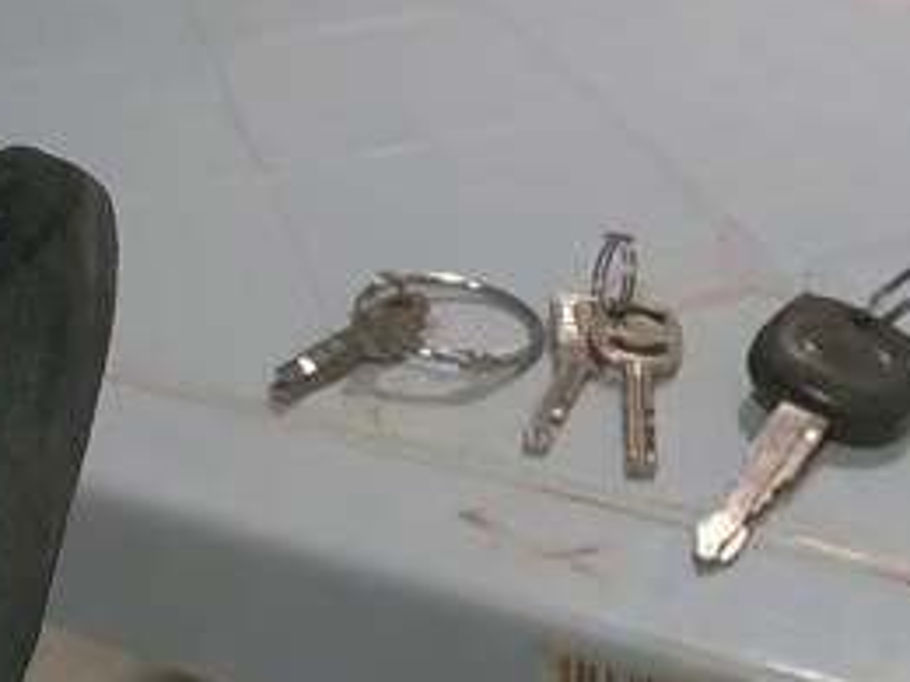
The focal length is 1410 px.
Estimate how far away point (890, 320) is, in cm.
30.9
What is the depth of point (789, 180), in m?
0.385
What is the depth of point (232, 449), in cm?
27.4
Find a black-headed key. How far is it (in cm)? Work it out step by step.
Pixel: (834, 368)
Edges: (763, 326), (853, 447)
Apparent size = √((853 − 763)² + (447 − 326)²) = 151 px
Real size ≈ 2.9 cm
Depth = focal length × real size ÷ apparent size = 1410 × 2.9 ÷ 151 = 27.1 cm
